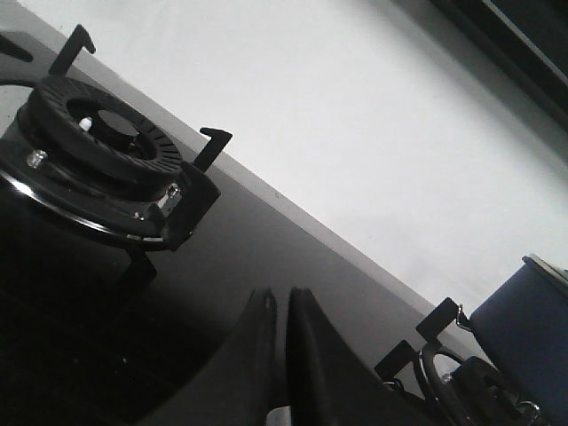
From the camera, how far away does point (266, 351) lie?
0.081 meters

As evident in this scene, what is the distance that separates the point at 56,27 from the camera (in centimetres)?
54.6

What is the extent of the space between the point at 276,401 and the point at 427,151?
0.451m

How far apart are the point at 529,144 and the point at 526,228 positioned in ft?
0.421

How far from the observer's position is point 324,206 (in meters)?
0.630

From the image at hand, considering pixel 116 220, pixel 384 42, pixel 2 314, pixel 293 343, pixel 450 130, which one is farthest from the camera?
pixel 450 130

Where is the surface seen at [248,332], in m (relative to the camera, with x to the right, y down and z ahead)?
(-0.007, 0.027, 0.087)

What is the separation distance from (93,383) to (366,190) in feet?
1.621

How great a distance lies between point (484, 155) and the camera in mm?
609

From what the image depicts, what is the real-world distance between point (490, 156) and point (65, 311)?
573 millimetres

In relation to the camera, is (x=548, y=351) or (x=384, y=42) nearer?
(x=548, y=351)

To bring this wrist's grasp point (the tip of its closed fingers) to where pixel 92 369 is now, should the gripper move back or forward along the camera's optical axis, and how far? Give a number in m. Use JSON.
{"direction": "forward", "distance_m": 0.065}

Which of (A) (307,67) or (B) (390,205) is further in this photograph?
(B) (390,205)

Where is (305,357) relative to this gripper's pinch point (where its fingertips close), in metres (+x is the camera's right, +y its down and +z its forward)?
(0.004, -0.003, -0.036)

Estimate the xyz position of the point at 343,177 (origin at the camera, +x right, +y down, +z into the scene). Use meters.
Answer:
(0.084, -0.026, 0.616)

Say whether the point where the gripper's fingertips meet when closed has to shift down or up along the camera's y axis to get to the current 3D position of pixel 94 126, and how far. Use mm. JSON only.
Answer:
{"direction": "up", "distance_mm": 80}

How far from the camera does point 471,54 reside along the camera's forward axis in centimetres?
56.1

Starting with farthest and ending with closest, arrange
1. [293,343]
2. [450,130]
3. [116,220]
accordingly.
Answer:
[450,130]
[116,220]
[293,343]

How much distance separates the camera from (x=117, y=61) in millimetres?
559

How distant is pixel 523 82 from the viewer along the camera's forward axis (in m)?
0.553

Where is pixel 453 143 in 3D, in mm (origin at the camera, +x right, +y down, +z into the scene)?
(231, -71, 602)

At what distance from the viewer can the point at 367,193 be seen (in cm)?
62.5

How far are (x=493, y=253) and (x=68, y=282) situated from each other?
2.017ft

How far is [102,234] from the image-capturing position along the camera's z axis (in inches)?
10.21

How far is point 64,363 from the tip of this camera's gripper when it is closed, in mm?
110

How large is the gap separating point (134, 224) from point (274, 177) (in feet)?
1.159
